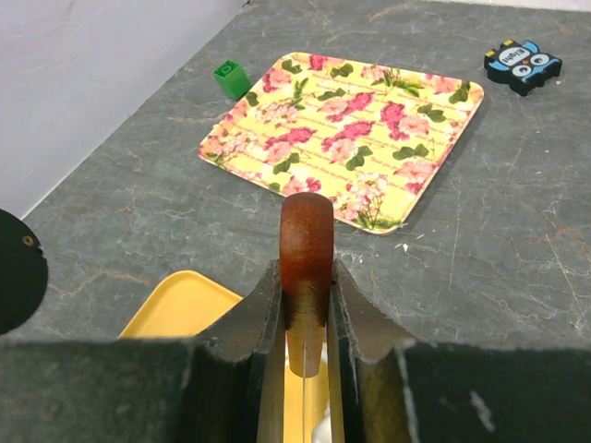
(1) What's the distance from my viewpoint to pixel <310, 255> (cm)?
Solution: About 10.1cm from the camera.
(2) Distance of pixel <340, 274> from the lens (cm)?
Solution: Depth: 12.3cm.
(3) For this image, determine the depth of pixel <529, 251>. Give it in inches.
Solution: Approximately 12.6in.
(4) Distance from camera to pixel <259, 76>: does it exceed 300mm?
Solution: Yep.
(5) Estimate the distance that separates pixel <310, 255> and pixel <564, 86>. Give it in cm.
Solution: Close to 43.3cm.
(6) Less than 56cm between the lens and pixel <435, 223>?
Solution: Yep.
